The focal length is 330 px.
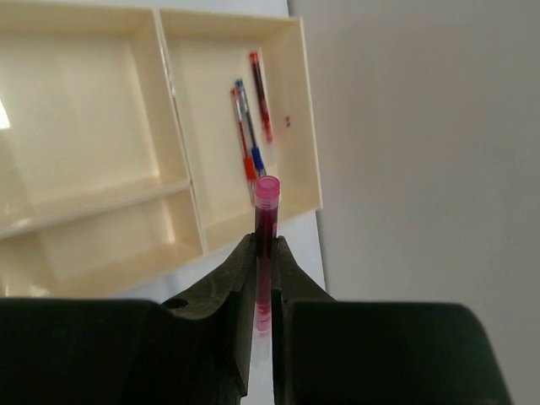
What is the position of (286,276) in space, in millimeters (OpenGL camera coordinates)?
(3, -22, -96)

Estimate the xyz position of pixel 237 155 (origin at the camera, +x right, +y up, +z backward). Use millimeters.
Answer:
(-50, 56, -417)

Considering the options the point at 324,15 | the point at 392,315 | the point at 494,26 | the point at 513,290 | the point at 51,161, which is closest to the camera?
the point at 392,315

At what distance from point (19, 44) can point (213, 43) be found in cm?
18.3

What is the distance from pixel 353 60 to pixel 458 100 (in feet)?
0.43

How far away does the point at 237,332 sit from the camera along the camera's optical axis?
7.0 centimetres

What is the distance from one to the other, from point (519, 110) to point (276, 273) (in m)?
0.28

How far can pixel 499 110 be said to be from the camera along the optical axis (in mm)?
285

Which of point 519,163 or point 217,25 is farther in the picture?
point 217,25

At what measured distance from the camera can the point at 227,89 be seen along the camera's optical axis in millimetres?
398

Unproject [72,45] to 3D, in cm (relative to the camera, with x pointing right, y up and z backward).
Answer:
(-18.3, 13.8, -29.3)

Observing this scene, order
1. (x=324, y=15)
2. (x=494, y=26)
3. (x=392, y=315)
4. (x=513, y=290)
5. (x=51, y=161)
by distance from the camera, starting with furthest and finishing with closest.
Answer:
(x=324, y=15)
(x=513, y=290)
(x=51, y=161)
(x=494, y=26)
(x=392, y=315)

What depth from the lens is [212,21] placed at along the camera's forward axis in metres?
0.33

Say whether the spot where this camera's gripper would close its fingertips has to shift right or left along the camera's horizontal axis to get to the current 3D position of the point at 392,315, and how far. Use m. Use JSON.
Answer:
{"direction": "right", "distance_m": 0.017}

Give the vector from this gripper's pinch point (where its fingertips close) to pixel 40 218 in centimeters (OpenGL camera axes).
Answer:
(-16.7, 0.5, -8.9)

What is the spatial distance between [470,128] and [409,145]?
0.07 m

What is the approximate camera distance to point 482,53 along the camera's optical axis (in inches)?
11.15

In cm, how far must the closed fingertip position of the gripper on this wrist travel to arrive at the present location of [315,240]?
39.3

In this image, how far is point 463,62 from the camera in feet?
0.97

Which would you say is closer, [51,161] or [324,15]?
[51,161]

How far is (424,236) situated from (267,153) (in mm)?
222

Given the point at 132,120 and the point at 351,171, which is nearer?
the point at 132,120

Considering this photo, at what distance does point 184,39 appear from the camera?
356 millimetres

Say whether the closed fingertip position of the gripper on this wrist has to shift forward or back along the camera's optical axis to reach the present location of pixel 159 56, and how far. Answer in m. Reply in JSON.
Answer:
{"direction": "forward", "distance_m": 0.133}

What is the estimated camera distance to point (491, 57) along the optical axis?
27.9 centimetres

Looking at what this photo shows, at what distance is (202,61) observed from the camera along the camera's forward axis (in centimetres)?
37.2

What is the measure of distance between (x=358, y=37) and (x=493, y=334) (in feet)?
1.17
